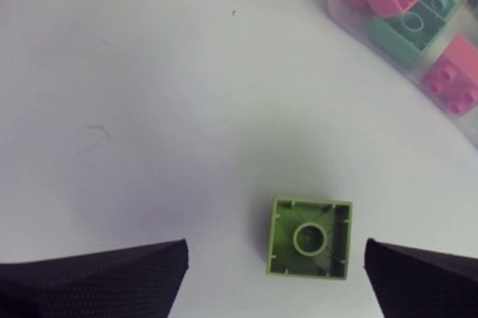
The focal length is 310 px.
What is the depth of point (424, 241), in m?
0.138
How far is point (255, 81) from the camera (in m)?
0.156
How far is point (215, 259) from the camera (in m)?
0.136
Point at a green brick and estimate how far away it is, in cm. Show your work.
Position in the image: (309, 237)
Opposite edges: (269, 235), (349, 241)
Size in the image = sqrt((349 - 269)^2 + (241 - 235)^2) = 80 px
Physical size ≈ 3.2 cm
Depth = focal length * physical size / size in the image = 310 * 3.2 / 80 = 12.4 cm
